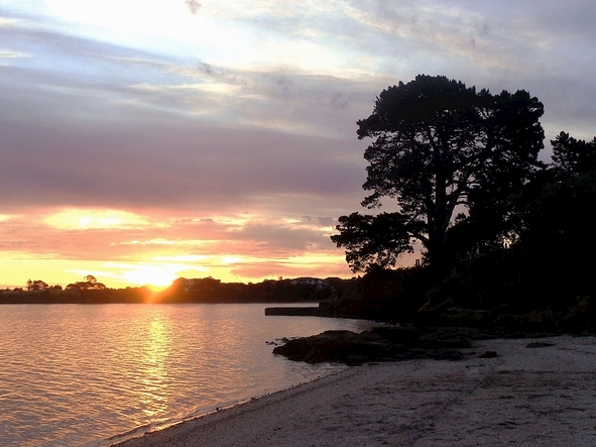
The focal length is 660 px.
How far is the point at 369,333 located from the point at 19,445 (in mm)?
20957

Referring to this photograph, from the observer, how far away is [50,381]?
26124 millimetres

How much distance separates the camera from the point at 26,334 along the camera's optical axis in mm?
58727

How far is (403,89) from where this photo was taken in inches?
1820

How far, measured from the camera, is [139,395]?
23326 millimetres

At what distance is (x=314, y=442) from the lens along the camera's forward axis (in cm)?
1207

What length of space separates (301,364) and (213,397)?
8731 millimetres

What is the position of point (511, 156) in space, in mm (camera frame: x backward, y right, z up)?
(-45482, 14445, 4537)

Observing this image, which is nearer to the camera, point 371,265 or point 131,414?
point 131,414

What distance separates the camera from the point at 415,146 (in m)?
46.0

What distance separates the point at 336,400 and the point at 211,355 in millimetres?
22403

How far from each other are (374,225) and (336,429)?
3304cm

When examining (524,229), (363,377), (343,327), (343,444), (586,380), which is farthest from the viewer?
(343,327)

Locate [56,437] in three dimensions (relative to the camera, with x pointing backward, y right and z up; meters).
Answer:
(-16.39, -6.10, -5.40)

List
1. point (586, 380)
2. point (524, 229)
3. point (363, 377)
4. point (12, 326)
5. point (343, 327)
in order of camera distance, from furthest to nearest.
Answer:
point (12, 326) → point (343, 327) → point (524, 229) → point (363, 377) → point (586, 380)

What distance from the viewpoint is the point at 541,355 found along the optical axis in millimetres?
23697

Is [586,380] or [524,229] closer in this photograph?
[586,380]

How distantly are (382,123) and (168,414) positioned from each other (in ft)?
105

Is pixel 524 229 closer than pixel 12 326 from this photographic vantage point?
Yes

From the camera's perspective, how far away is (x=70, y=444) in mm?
15640

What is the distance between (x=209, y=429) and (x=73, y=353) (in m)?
27.1

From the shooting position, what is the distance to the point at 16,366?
31.7 meters

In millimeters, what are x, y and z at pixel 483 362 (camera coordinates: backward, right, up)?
(-23221, 6357, -4784)
